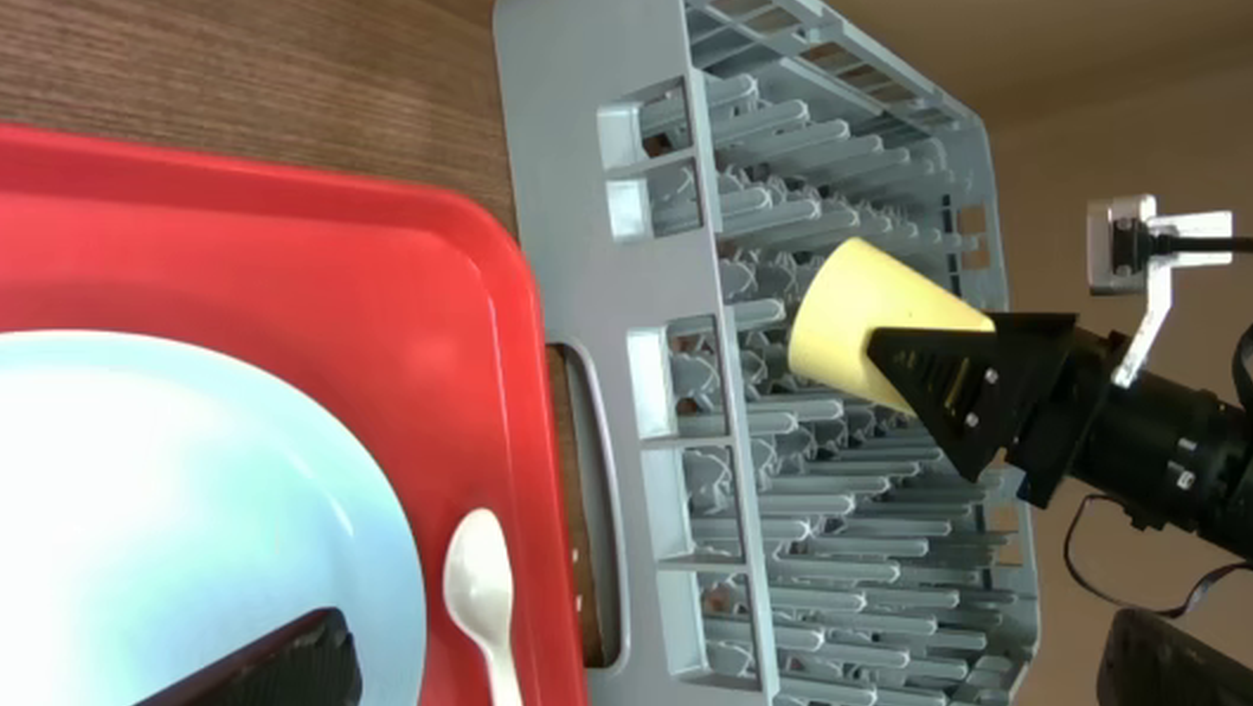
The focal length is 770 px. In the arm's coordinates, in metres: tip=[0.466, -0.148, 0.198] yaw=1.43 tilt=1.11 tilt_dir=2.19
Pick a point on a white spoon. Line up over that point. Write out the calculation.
White spoon: pixel (479, 574)
Where the gripper would land: (116, 578)
Error right in the picture ≈ 0.119 m
Error up in the picture ≈ -0.002 m
Picture right, in the arm's axes = (cos(yaw), sin(yaw)) = (cos(1.43), sin(1.43)) = (0.140, 0.990)
Picture up, in the arm's axes = (-sin(yaw), cos(yaw)) = (-0.990, 0.140)
Move = error right · picture right + error up · picture up = 0.119 · (0.140, 0.990) + (-0.002) · (-0.990, 0.140) = (0.019, 0.118) m
New position = tip + move = (0.466, -0.148) + (0.019, 0.118) = (0.485, -0.030) m
Length of the move = √(0.019² + 0.118²) = 0.120 m
Lined up before moving (within 0.02 m)? 0.120 ≥ 0.02, so no
